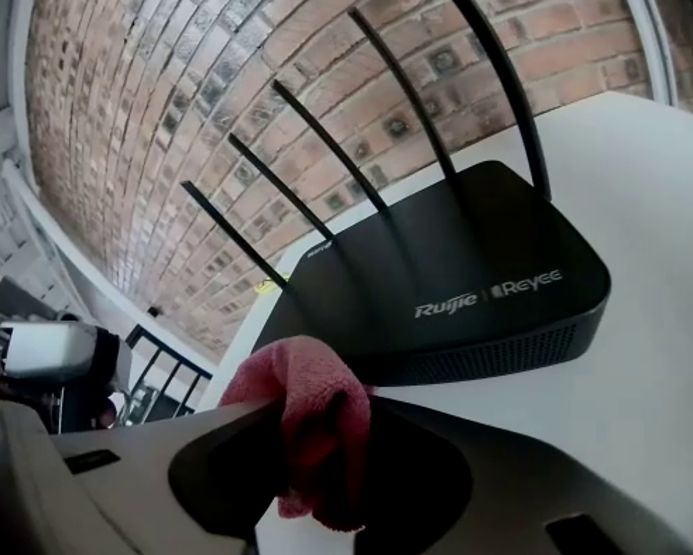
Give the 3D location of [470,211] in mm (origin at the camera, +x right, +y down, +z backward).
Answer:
(92, -49, -145)

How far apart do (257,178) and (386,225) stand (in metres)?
0.40

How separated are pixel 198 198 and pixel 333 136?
290 mm

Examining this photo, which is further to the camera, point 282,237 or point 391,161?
point 282,237

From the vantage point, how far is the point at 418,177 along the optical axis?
37.2cm

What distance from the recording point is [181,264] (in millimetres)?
765

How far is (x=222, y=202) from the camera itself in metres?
0.52

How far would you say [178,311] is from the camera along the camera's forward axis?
112.6 centimetres

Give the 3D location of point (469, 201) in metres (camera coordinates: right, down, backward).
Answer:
(0.097, -0.060, -0.154)

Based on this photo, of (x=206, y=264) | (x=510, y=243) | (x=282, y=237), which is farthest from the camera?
(x=206, y=264)

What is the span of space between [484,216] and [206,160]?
1.968ft

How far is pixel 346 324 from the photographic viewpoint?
0.472 ft

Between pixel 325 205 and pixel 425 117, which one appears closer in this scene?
pixel 425 117

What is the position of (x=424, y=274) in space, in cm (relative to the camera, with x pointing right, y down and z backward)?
(5.0, -0.2, -13.4)

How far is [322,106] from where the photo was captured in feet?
1.11

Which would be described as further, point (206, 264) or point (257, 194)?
point (206, 264)

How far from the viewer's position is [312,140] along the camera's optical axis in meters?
0.39

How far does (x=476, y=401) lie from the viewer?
0.339 feet

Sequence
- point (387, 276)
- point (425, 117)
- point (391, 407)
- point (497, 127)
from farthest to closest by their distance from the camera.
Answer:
1. point (497, 127)
2. point (425, 117)
3. point (387, 276)
4. point (391, 407)

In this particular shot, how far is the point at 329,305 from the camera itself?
0.561ft

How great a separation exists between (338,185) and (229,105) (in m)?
0.30

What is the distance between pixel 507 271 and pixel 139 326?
72.23 inches

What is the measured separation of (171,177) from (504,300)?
0.78 metres
